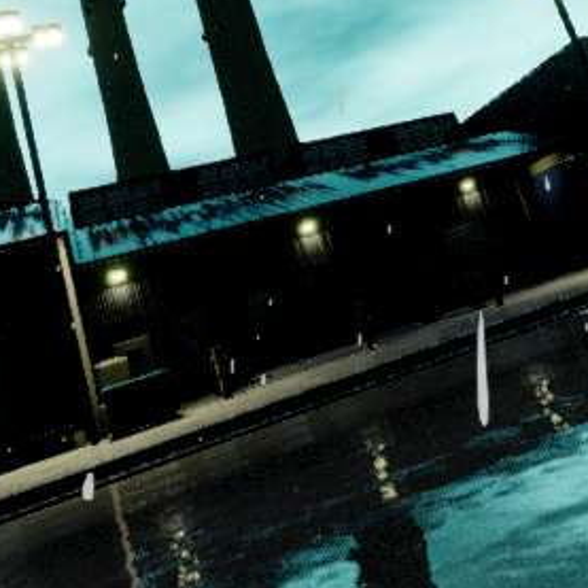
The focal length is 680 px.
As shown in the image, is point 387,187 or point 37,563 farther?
point 387,187

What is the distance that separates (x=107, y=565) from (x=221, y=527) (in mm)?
964

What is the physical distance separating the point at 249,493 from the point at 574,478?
3498 mm

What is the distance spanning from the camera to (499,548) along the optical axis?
3.76 metres

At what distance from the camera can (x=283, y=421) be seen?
11.7 m

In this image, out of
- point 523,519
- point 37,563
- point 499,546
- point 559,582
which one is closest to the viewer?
point 559,582

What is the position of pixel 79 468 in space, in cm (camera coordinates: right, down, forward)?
(-343, 262, 1190)

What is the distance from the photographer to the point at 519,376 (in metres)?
8.53

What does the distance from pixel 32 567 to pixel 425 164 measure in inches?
1092

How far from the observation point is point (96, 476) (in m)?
11.3

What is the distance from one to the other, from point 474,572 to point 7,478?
12.8 metres

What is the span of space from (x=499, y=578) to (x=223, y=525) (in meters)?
3.18

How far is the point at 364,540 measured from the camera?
4.60 m

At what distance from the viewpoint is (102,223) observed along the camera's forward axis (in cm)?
3409

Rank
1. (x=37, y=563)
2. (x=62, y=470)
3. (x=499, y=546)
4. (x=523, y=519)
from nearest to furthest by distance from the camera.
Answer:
(x=499, y=546)
(x=523, y=519)
(x=37, y=563)
(x=62, y=470)

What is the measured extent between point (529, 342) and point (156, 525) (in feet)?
22.4

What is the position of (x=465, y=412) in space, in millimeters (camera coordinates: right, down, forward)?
(1803, 1147, 7441)

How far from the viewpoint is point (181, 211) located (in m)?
31.0

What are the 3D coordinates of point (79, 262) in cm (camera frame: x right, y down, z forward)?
(-773, -140, 2511)

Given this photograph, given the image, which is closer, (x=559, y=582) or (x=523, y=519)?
(x=559, y=582)

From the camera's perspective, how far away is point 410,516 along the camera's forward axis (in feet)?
15.5

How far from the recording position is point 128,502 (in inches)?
349

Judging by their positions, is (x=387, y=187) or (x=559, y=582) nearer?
(x=559, y=582)
